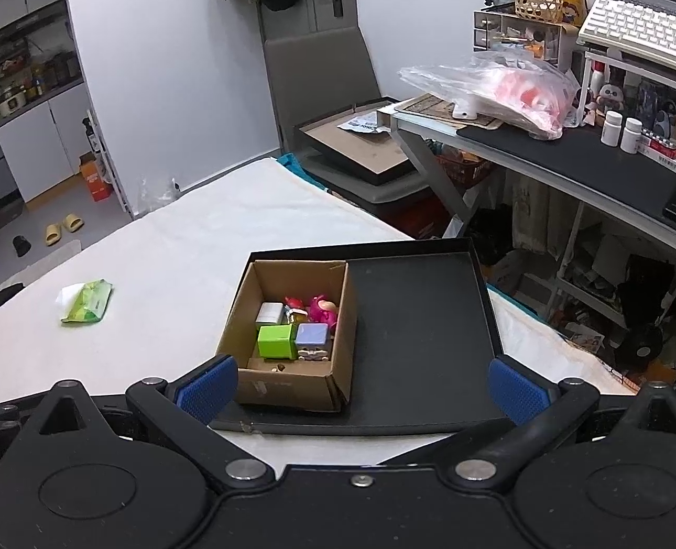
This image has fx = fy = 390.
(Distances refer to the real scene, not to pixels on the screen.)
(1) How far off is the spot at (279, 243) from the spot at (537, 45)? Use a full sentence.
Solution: As the crow flies, the spot at (537, 45) to the spot at (279, 243) is 64.8 cm.
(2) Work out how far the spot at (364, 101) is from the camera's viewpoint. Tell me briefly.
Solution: The spot at (364, 101) is at a depth of 121.9 cm.
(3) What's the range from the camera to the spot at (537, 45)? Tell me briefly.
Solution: The spot at (537, 45) is at a depth of 58.4 cm.
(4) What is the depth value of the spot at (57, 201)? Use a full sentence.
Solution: From where the picture was taken, the spot at (57, 201) is about 219.1 cm away.
